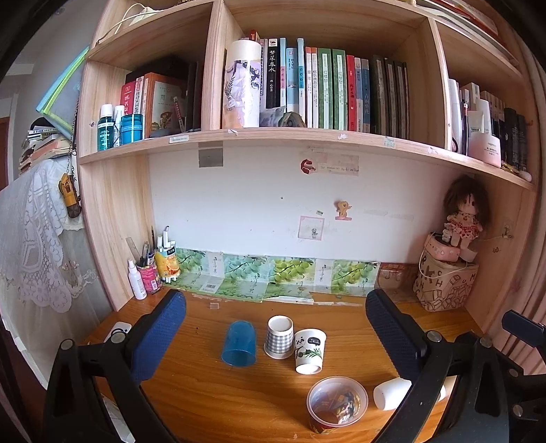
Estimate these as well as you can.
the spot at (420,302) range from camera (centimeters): 55
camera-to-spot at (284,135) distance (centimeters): 28
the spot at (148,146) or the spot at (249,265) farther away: spot at (249,265)
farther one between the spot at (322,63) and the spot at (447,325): spot at (447,325)
